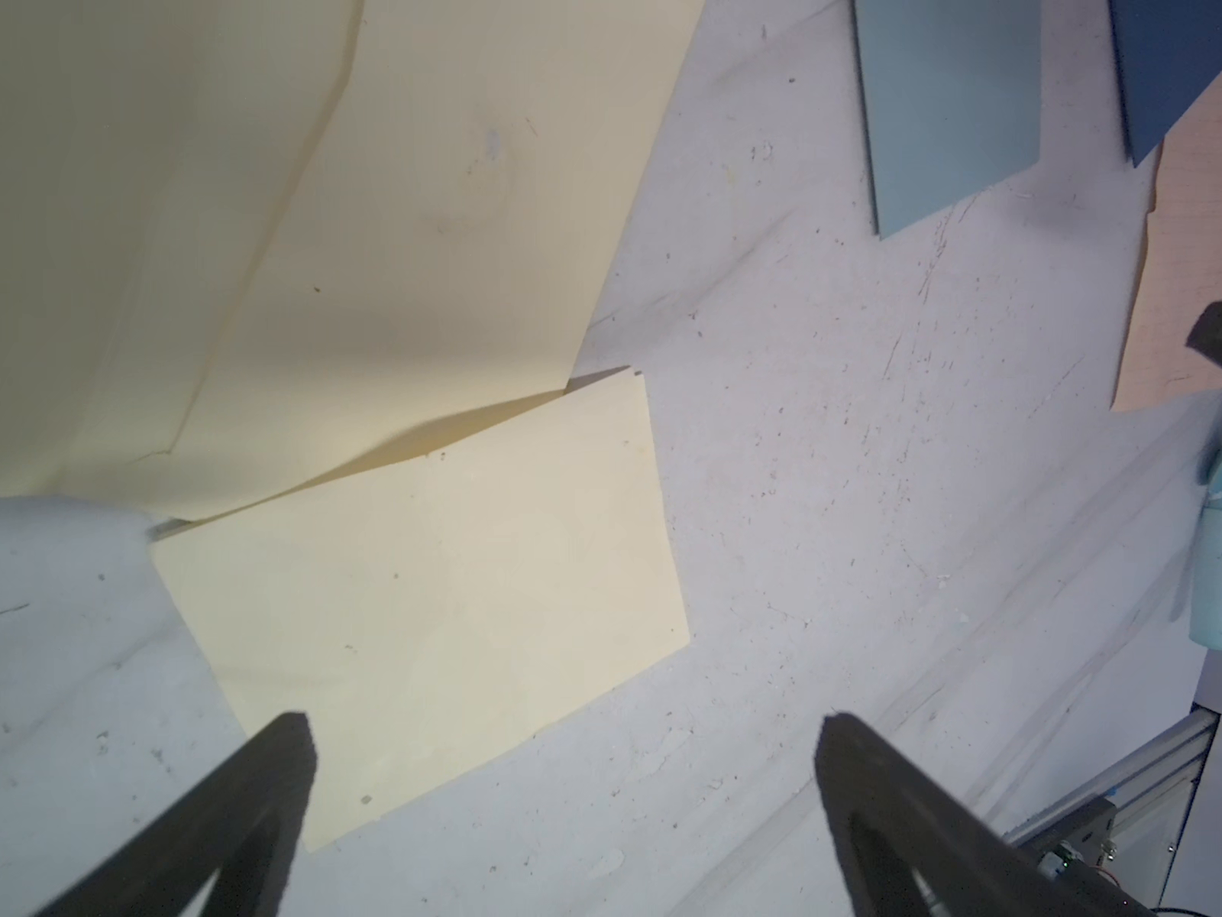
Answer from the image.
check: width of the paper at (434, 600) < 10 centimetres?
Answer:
No
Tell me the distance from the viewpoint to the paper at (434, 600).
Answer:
16.2 centimetres
